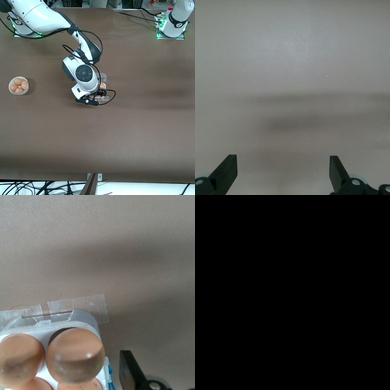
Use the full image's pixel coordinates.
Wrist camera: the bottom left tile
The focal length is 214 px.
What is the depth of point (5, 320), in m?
0.221
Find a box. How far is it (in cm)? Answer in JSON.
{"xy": [84, 318], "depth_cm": 20.0}
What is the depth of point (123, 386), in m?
0.135
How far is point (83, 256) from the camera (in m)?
0.200
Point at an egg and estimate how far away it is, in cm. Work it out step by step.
Location: (75, 356)
Opposite edges: (45, 358), (104, 352)
Size in the image = √((104 − 45)² + (358 − 352)²) = 59 px
Physical size ≈ 4.6 cm
Depth = focal length × physical size ÷ size in the image = 214 × 4.6 ÷ 59 = 16.7 cm
